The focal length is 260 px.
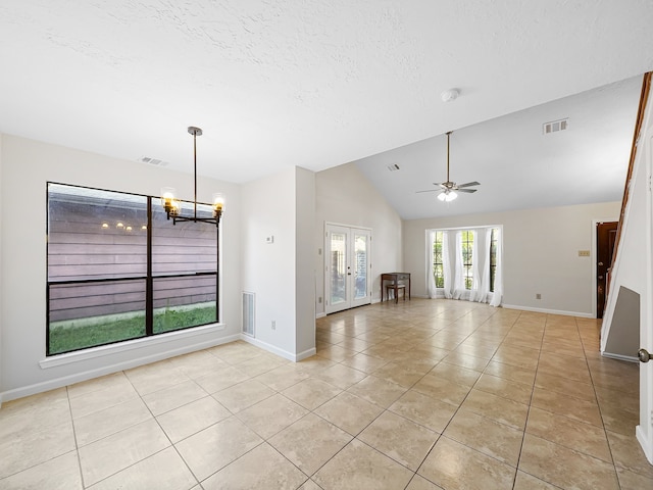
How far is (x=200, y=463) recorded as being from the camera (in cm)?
181

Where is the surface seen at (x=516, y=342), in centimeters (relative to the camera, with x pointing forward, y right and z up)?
(416, 305, -156)

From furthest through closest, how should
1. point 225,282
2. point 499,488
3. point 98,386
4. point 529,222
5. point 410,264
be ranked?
1. point 410,264
2. point 529,222
3. point 225,282
4. point 98,386
5. point 499,488

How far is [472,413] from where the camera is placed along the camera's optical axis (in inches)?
92.1

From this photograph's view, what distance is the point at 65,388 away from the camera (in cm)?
284

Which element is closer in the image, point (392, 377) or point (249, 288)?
point (392, 377)

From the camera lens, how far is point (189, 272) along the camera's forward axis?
13.1 ft

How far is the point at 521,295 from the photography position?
21.4 ft

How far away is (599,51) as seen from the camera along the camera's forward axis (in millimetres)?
1504

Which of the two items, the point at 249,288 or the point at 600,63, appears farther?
the point at 249,288

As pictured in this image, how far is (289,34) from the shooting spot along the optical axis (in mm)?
1434

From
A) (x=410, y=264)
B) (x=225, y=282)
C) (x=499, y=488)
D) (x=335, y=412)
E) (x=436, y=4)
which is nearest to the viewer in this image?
(x=436, y=4)

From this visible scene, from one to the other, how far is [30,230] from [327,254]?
4.52m

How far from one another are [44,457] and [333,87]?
339 cm

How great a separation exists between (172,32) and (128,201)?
2.81m

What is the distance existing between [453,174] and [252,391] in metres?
5.69

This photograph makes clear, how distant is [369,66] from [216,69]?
1003 millimetres

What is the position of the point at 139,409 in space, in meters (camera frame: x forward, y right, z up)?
(2.44, -1.76, -1.55)

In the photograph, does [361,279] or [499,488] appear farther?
[361,279]

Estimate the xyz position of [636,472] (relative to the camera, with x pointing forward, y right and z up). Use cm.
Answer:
(171, 203, -149)

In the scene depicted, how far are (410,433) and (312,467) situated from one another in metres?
0.84

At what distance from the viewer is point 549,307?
20.2 feet

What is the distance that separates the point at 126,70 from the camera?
173 cm
